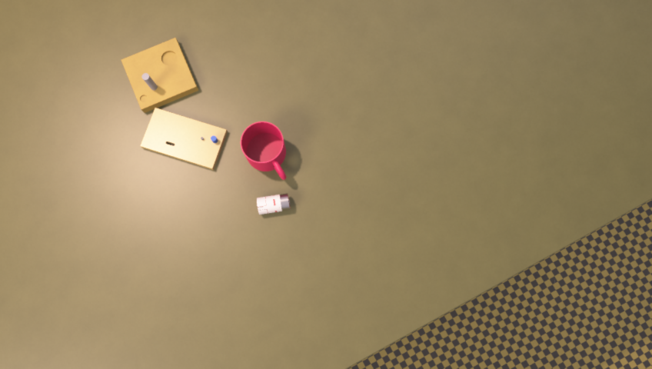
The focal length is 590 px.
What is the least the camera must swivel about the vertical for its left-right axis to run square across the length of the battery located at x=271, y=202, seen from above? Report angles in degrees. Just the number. 82
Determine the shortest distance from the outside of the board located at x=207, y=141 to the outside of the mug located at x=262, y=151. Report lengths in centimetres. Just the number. 4.7
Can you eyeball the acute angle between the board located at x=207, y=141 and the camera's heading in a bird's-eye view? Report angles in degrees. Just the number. 72
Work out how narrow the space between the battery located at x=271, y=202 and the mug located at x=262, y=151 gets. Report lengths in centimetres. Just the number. 2.7
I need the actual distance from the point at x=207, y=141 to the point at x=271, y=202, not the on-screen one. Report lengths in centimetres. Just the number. 18.3
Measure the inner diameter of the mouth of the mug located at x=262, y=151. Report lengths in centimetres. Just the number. 7.8
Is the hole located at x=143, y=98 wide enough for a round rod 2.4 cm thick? no
